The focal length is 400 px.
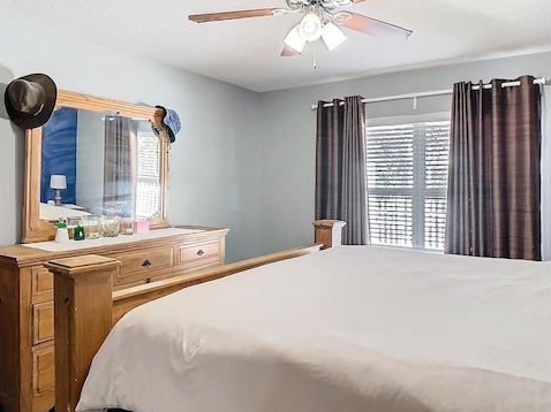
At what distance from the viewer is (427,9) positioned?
2319 millimetres

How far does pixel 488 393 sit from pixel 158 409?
87 cm

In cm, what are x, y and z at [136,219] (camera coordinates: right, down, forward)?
(-112, 10, 334)

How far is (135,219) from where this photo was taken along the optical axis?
131 inches

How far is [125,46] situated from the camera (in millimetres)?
3062

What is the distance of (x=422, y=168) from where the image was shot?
3.59m

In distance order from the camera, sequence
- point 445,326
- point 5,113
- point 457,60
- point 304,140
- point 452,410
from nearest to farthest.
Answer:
point 452,410
point 445,326
point 5,113
point 457,60
point 304,140

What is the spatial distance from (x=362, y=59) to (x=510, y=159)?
143 centimetres

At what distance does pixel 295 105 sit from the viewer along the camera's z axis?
4273mm

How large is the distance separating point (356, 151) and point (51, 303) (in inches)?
106

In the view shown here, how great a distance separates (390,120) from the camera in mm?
3715

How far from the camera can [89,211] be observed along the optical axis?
119 inches

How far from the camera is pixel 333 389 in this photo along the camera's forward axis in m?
0.95

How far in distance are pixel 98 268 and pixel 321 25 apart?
4.83 feet

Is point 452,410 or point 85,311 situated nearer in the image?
point 452,410

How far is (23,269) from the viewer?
2191 mm

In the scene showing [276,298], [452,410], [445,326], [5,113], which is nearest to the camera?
[452,410]

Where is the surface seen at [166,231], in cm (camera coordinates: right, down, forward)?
(-87, 21, 331)

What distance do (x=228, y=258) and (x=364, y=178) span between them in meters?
1.62

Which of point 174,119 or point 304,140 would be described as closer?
point 174,119

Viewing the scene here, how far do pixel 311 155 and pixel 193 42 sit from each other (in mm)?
1713

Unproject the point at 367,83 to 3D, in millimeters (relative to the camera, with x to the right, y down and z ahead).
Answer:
(894, -1196, 3835)
